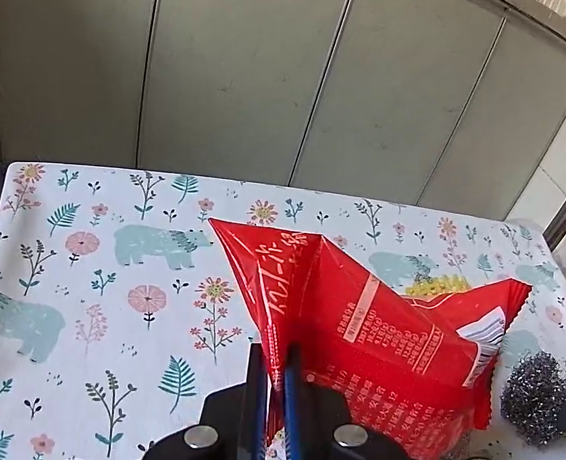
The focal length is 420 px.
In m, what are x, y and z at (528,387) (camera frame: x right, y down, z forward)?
(0.147, 0.091, 0.205)

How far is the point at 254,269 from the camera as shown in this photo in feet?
0.38

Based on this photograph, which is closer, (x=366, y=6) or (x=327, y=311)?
(x=327, y=311)

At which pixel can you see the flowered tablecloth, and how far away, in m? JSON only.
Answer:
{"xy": [90, 334], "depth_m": 0.200}

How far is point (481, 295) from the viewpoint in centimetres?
14.1

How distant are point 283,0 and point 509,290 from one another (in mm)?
807

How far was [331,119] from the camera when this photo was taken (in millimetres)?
973

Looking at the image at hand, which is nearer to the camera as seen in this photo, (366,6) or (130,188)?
(130,188)

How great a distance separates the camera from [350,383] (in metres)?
0.12

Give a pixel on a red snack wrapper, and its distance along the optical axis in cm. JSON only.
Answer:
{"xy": [367, 334], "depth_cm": 12.5}

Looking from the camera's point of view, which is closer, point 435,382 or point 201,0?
point 435,382

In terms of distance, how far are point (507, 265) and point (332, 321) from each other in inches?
12.05

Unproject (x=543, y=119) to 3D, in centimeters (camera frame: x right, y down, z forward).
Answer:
(75.6, -33.1, 101.4)

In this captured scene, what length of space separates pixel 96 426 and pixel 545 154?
1346 millimetres

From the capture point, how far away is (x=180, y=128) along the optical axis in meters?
0.93

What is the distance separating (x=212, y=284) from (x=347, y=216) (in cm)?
13.3

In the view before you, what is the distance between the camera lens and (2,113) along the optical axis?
80.5 cm

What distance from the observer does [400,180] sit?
3.679 feet

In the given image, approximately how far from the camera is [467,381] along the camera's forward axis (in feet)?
0.42
